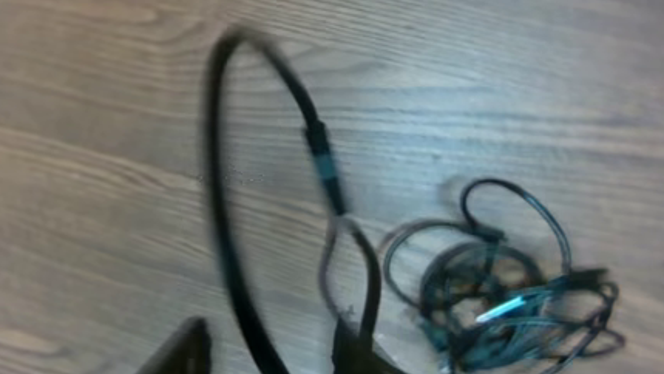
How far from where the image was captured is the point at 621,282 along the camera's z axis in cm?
39.5

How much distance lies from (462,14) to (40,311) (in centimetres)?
41.3

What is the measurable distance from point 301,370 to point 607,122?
297 mm

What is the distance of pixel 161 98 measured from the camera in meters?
0.389

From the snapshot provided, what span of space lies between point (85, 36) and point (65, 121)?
0.072 metres

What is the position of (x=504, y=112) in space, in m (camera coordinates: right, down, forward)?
(0.128, -0.057, 0.391)

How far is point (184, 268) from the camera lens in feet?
1.292

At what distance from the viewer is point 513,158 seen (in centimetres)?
39.2

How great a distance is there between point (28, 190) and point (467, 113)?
0.358 meters

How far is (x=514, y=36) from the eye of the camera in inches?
15.32

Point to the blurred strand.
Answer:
(226,240)

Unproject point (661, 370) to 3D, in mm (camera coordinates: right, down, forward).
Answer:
(239, 133, 397)

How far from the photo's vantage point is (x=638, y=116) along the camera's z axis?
1.284 ft

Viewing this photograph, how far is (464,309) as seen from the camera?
15.55 inches

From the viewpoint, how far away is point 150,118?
1.279 ft
